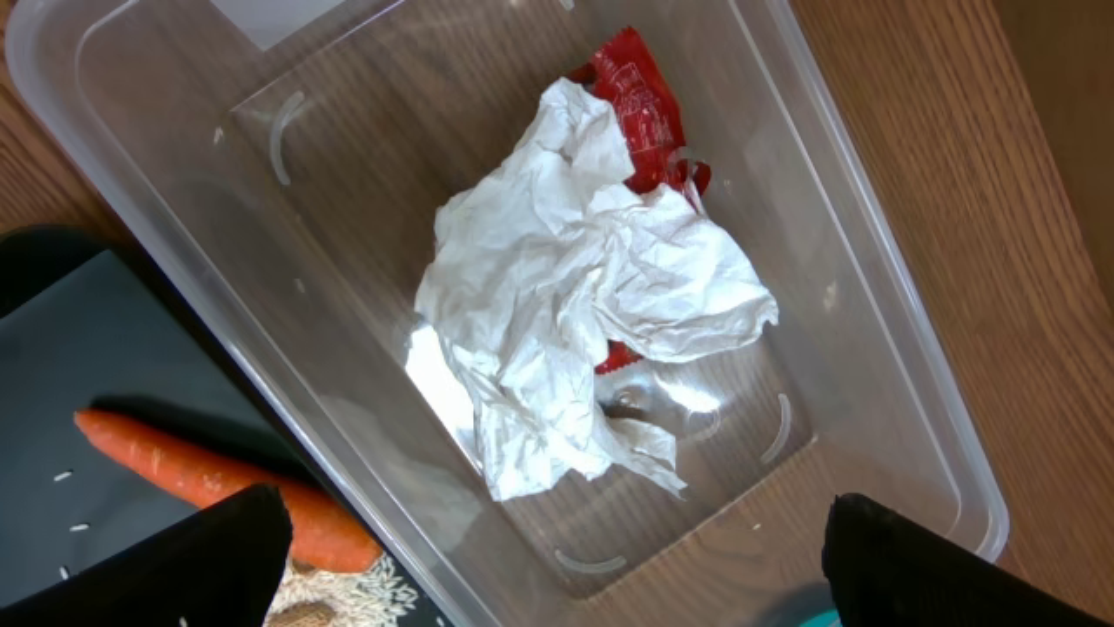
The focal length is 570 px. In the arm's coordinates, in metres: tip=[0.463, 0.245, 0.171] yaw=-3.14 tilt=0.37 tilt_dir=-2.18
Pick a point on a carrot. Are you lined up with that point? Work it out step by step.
Carrot: pixel (195, 472)
Going straight down, the gripper lands at: (485, 346)
Error right in the picture: about -0.117 m
Error up in the picture: about -0.053 m
Picture right, in the arm's axes = (cos(yaw), sin(yaw)) = (cos(-3.14), sin(-3.14)) = (-1.000, -0.002)
Picture up, in the arm's axes = (-sin(yaw), cos(yaw)) = (0.002, -1.000)
Move = error right * picture right + error up * picture up = -0.117 * (-1.000, -0.002) + (-0.053) * (0.002, -1.000) = (0.117, 0.053) m
Target = tip + move = (0.463, 0.245) + (0.117, 0.053) = (0.580, 0.298) m
Distance to move = sqrt(0.117^2 + 0.053^2) = 0.128 m
Lined up (within 0.02 m)? 0.128 >= 0.02, so no
